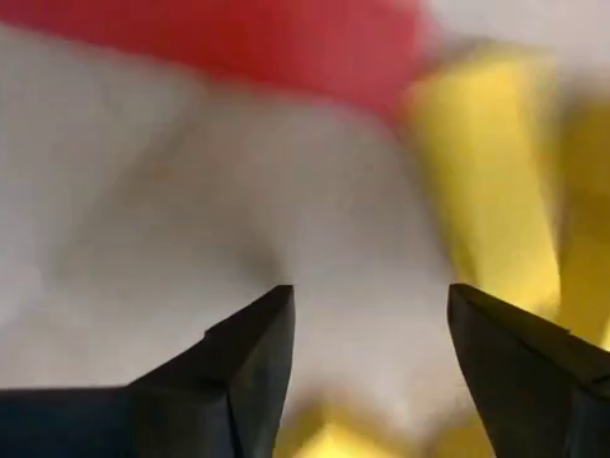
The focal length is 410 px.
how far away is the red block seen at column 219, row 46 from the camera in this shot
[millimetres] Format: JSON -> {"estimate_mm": 90}
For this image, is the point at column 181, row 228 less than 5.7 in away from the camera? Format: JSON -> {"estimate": true}
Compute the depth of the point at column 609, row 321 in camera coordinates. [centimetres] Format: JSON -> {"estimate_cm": 11.1}
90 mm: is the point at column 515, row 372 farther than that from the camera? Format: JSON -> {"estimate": false}
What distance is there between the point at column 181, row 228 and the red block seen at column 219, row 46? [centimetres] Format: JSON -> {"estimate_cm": 4.3}
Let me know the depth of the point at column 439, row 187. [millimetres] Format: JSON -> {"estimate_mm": 108}
